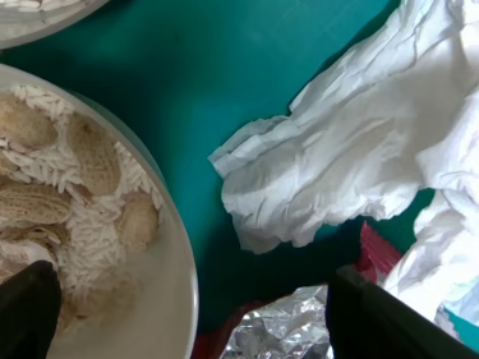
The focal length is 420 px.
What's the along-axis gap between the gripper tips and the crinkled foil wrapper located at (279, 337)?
Approximately 0.015 m

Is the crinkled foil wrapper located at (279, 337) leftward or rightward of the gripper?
Right

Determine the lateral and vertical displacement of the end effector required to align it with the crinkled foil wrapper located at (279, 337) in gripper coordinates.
Right 0.026 m and down 0.037 m

